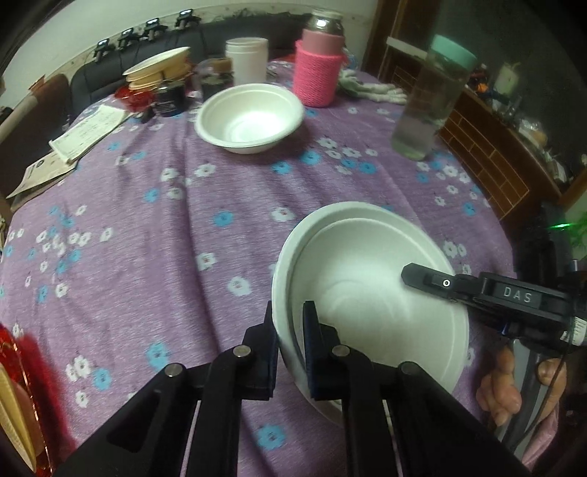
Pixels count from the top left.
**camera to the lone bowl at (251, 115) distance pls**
27.0 centimetres

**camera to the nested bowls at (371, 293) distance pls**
16.0 centimetres

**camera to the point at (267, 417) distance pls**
12.9 centimetres

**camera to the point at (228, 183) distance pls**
22.5 centimetres

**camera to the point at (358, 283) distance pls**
16.2 centimetres

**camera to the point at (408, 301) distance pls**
15.4 centimetres

